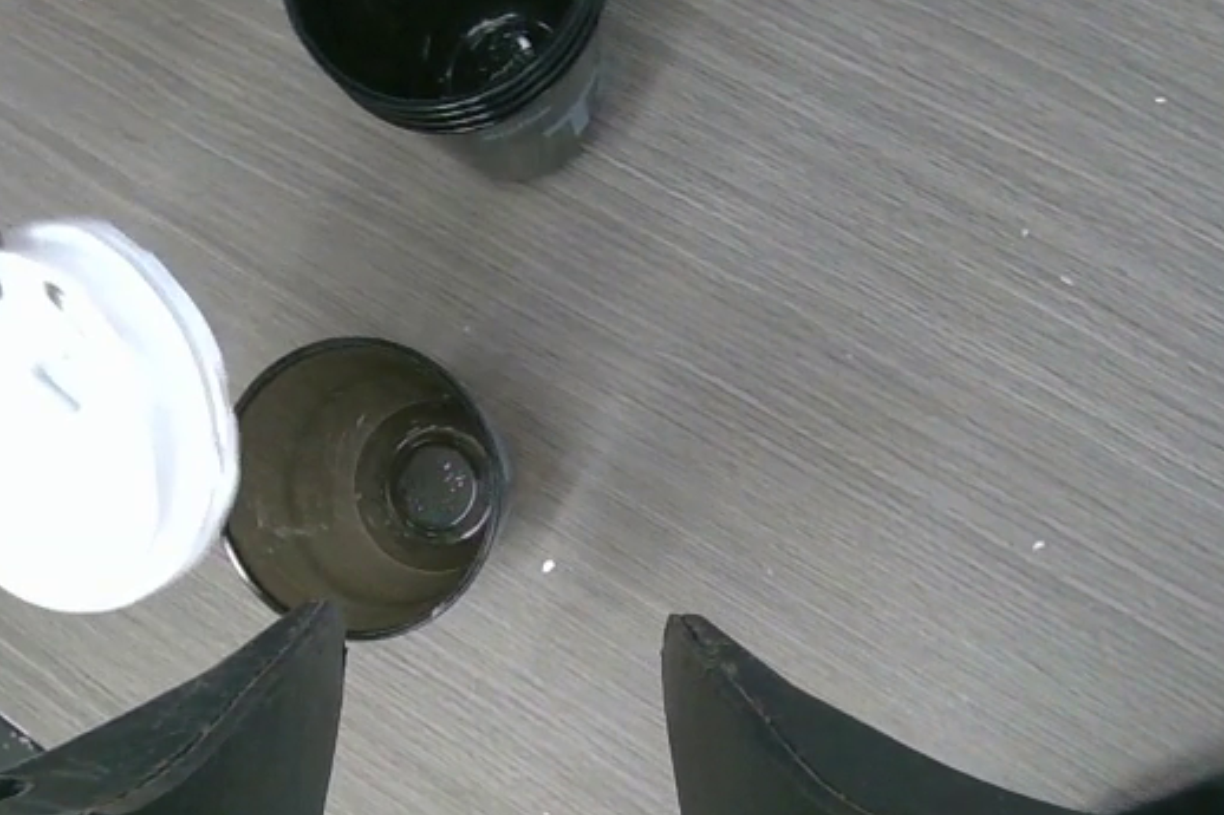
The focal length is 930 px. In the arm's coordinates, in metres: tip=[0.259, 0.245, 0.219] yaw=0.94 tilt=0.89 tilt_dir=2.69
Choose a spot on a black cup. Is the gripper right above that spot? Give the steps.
Black cup: at (473, 53)
Spot straight below the gripper: (623, 570)
Error right in the picture ~ -0.054 m
Error up in the picture ~ 0.188 m
Picture right, in the arm's axes = (cos(yaw), sin(yaw)) = (cos(0.94), sin(0.94)) = (0.590, 0.808)
Picture up, in the arm's axes = (-sin(yaw), cos(yaw)) = (-0.808, 0.590)
Move = error right * picture right + error up * picture up = -0.054 * (0.590, 0.808) + 0.188 * (-0.808, 0.590) = (-0.184, 0.067) m
New position = tip + move = (0.259, 0.245) + (-0.184, 0.067) = (0.075, 0.312) m
Length of the move = sqrt((-0.184)**2 + 0.067**2) = 0.196 m
Lined up (within 0.02 m)? 0.196 >= 0.02, so no
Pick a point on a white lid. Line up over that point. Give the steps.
White lid: at (69, 419)
Spot straight below the gripper: (623, 570)
Error right in the picture ~ -0.106 m
Error up in the picture ~ 0.039 m
Picture right, in the arm's axes = (cos(yaw), sin(yaw)) = (cos(0.94), sin(0.94)) = (0.590, 0.808)
Picture up, in the arm's axes = (-sin(yaw), cos(yaw)) = (-0.808, 0.590)
Move = error right * picture right + error up * picture up = -0.106 * (0.590, 0.808) + 0.039 * (-0.808, 0.590) = (-0.094, -0.063) m
New position = tip + move = (0.259, 0.245) + (-0.094, -0.063) = (0.165, 0.182) m
Length of the move = sqrt((-0.094)**2 + (-0.063)**2) = 0.113 m
Lined up to begin with (within 0.02 m)? 0.113 >= 0.02, so no
